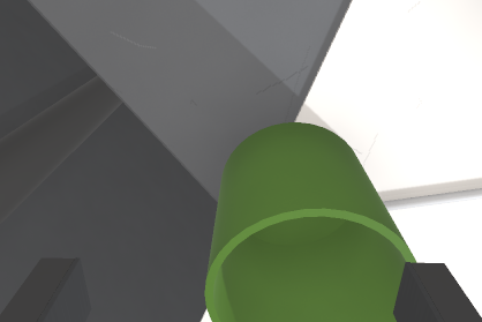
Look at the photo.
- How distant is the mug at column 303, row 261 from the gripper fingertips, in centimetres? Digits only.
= 11.2
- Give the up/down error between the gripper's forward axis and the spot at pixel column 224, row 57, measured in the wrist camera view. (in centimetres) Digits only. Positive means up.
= 3.7
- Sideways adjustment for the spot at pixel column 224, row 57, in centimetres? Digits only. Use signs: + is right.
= -0.9
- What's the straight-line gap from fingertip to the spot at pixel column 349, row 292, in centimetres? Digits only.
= 9.3
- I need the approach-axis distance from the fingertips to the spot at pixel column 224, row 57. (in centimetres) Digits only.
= 10.5
